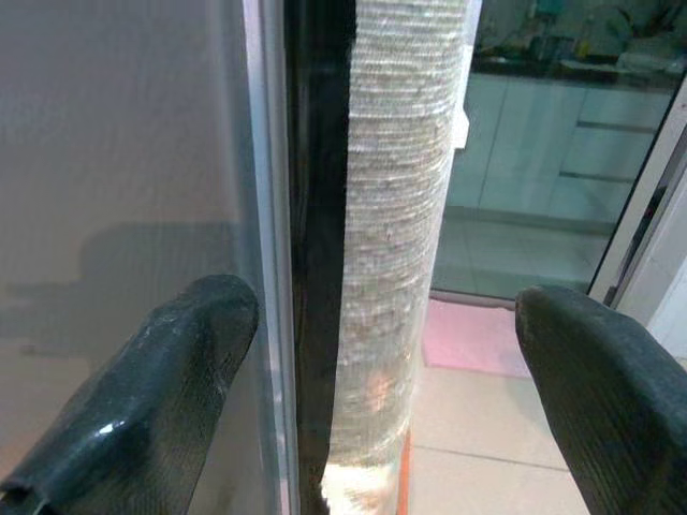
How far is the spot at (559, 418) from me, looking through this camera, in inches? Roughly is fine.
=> 3 inches
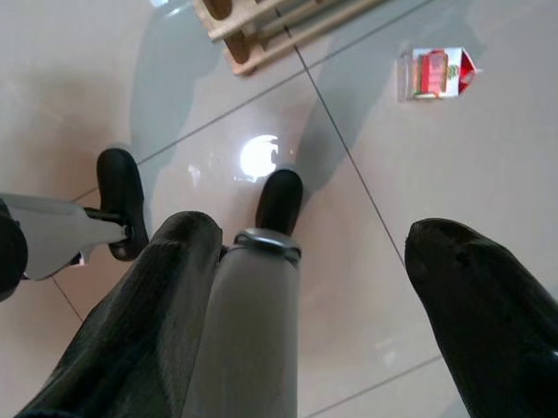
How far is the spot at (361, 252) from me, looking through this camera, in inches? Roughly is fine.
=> 25 inches
